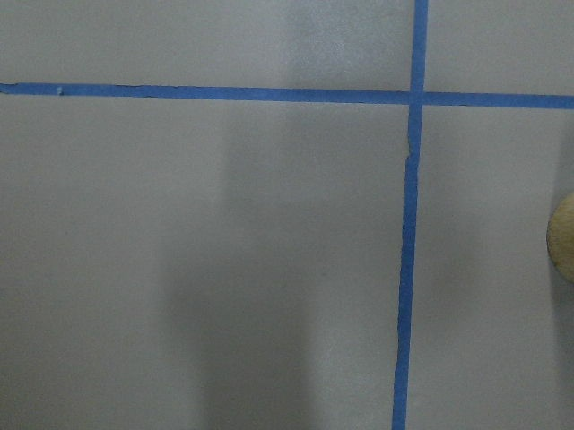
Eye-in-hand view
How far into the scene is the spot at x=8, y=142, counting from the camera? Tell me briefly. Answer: The spot at x=8, y=142 is at a depth of 34.5 cm.
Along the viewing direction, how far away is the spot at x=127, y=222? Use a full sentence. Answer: Looking through the camera, the spot at x=127, y=222 is about 33.4 cm away.
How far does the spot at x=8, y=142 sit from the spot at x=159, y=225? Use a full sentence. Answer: The spot at x=159, y=225 and the spot at x=8, y=142 sit about 14.8 cm from each other.
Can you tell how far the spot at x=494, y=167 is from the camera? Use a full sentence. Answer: In camera coordinates, the spot at x=494, y=167 has a depth of 30.8 cm.
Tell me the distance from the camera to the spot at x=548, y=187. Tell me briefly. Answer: The spot at x=548, y=187 is at a depth of 30.4 cm.
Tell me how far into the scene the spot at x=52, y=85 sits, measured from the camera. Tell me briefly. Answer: The spot at x=52, y=85 sits 34.1 cm from the camera.
